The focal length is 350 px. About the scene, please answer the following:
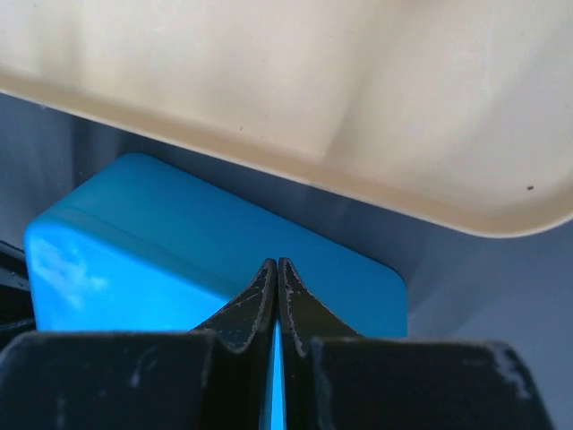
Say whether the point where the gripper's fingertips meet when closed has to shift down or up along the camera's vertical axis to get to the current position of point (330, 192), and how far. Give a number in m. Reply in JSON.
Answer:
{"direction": "up", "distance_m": 0.033}

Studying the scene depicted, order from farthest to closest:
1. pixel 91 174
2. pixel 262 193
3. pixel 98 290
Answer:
pixel 91 174
pixel 262 193
pixel 98 290

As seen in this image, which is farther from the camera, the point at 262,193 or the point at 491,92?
the point at 262,193

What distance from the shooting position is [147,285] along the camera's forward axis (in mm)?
144

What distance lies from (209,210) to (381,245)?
0.300 feet

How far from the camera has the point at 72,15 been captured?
0.151m

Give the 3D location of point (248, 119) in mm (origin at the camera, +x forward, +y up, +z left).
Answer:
(160, 45, 17)

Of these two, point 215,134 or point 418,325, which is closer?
point 215,134

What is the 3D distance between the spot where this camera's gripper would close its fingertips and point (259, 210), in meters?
0.045

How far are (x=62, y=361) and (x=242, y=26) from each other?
0.138 meters

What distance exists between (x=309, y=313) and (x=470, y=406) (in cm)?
6.0

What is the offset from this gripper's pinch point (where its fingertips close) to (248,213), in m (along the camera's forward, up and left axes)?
(0.031, 0.022, 0.016)

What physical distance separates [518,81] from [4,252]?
1.248ft

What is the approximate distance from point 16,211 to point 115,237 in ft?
0.546

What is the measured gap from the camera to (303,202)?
0.183 meters

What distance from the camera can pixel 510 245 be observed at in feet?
0.548

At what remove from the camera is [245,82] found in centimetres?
15.0

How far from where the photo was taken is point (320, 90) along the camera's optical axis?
0.144 meters

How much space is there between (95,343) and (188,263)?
0.115 metres

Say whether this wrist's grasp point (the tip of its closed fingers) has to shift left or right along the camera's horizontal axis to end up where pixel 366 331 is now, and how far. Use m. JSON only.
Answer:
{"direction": "right", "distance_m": 0.039}

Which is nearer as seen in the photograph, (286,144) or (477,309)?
(286,144)

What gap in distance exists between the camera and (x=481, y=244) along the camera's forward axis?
0.171 m

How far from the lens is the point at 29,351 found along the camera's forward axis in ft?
0.107

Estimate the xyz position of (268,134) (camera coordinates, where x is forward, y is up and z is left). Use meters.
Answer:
(0.162, 0.038, 0.008)

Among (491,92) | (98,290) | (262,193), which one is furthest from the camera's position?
(262,193)

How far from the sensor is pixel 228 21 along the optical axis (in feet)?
0.450

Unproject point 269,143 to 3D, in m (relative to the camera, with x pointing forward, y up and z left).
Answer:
(0.164, 0.035, 0.008)
